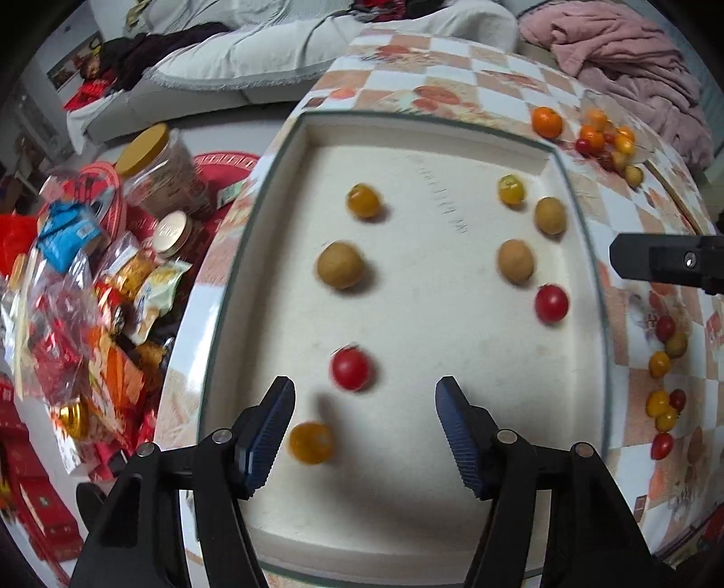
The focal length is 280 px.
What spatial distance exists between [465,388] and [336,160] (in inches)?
7.24

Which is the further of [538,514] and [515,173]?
[515,173]

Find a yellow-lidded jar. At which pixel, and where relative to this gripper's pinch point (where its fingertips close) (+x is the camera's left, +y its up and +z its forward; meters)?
[154,168], offset (0.304, 0.239, 0.149)

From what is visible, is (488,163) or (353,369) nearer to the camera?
(353,369)

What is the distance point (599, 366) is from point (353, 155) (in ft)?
0.73

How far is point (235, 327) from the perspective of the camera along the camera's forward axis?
134mm

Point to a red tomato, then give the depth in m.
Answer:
[351,369], 0.126 m

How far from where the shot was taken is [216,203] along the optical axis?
429mm

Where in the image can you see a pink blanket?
(625, 59)

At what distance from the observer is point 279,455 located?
0.13 metres

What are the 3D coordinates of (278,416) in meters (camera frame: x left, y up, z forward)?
(0.031, -0.039, 0.092)

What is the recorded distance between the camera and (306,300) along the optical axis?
0.515 ft

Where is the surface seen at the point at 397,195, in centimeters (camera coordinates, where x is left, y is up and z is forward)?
(-2.3, 7.8, 17.9)

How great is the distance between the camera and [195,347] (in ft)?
0.51

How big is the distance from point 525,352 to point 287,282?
0.480 feet

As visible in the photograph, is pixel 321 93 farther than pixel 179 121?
No

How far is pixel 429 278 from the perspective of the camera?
158mm

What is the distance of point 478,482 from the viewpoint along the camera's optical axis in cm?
6.2

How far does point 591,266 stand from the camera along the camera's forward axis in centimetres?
13.1

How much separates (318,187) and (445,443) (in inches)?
7.22

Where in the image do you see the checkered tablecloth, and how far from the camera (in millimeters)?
[457,91], 238 millimeters

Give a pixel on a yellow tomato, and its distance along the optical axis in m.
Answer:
(311, 442), 0.115 m
